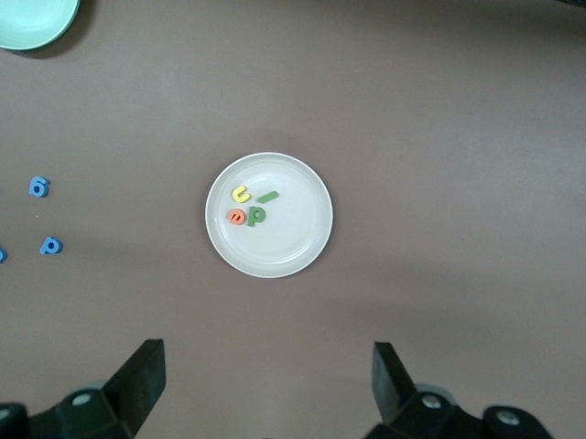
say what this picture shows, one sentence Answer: A gripper camera looks down at a white plate holding a few colorful letter pieces on a plain surface, with blue letters off to the left.
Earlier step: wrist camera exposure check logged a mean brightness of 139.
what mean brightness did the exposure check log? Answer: 139
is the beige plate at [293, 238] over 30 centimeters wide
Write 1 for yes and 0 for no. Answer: 0
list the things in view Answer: A white plate, a mint green dish, small colored letter pieces, and two dark gripper fingers.
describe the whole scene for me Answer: A white plate sits near the middle of a plain grey-brown surface with yellow, green and orange letter pieces on it. More blue pieces lie at the left, and part of a mint green dish shows in the top left corner. Two dark gripper fingers reach in from the bottom edge.
